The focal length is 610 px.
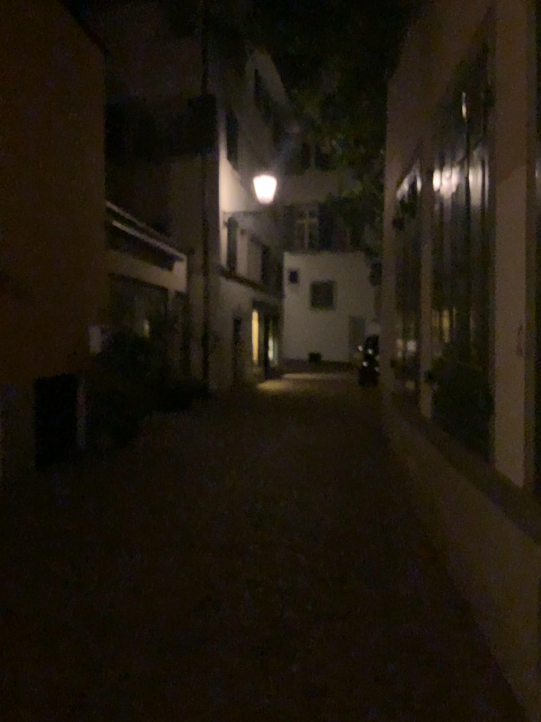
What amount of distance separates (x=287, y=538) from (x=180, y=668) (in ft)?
5.78

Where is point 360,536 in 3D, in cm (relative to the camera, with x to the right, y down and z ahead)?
(67, 135, 451)

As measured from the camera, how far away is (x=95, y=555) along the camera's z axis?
410cm

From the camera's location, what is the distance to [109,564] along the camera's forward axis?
397cm

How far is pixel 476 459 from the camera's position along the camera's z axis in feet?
10.4

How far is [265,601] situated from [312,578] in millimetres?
425

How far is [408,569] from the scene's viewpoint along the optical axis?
384 cm

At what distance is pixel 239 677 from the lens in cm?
271

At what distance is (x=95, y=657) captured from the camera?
289 centimetres

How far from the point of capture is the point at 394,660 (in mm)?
2816

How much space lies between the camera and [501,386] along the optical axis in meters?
2.83

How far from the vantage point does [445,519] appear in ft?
13.2

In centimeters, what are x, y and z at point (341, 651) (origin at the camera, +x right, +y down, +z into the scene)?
(34, 142, 290)

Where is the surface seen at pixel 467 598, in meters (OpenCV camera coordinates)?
(1.07, 1.32, 3.31)

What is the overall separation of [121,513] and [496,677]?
320 centimetres
